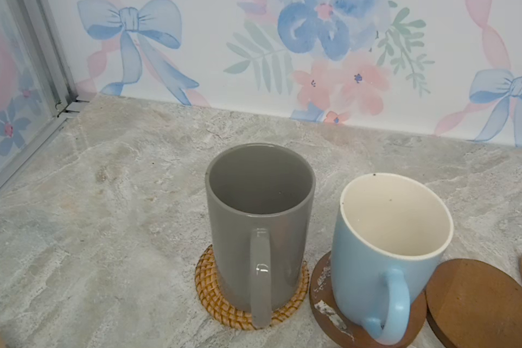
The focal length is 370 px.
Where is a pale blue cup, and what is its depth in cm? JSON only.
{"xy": [395, 227], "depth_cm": 31.2}
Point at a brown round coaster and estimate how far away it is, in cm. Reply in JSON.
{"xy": [341, 329], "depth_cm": 31.1}
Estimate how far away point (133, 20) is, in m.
0.510
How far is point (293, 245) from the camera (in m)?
0.274
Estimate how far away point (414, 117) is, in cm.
58.0
